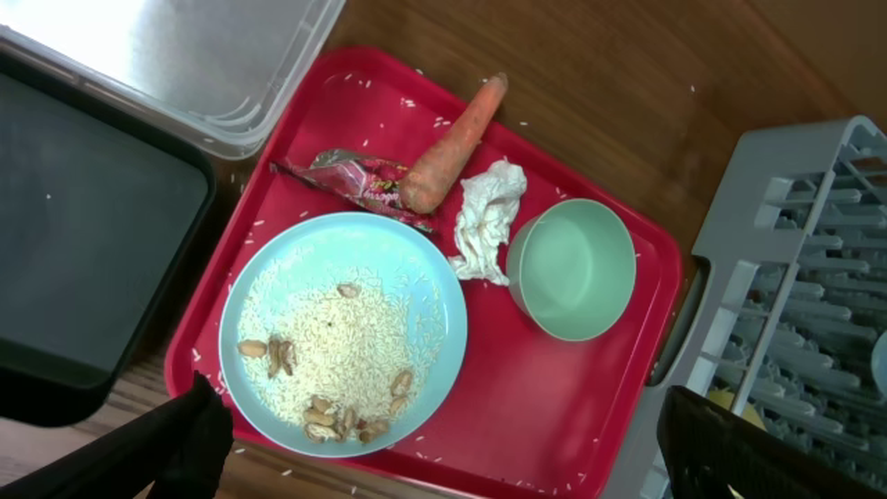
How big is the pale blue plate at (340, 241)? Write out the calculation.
Actual size ≈ 18.4 cm
Edge pixels: (219, 334), (466, 334)
Size in pixels = 466 − 219 = 247 px
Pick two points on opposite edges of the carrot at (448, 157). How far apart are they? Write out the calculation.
Actual size ≈ 12.7 cm
Edge pixels: (408, 207), (507, 84)
Size in pixels = √((507 − 408)² + (207 − 84)²) = 158 px
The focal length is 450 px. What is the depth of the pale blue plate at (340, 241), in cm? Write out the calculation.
Depth = focal length × actual size / size in pixels = 450 × 18.4 / 247 = 33.5 cm
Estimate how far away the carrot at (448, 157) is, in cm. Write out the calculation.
Depth = focal length × actual size / size in pixels = 450 × 12.7 / 158 = 36.2 cm
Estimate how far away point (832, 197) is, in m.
0.477
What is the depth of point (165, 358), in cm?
31.1
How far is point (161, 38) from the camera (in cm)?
30.1
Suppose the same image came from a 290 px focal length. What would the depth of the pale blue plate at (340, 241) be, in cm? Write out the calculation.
Depth = focal length × actual size / size in pixels = 290 × 18.4 / 247 = 21.6 cm
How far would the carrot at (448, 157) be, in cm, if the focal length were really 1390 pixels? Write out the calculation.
Depth = focal length × actual size / size in pixels = 1390 × 12.7 / 158 = 111.7 cm
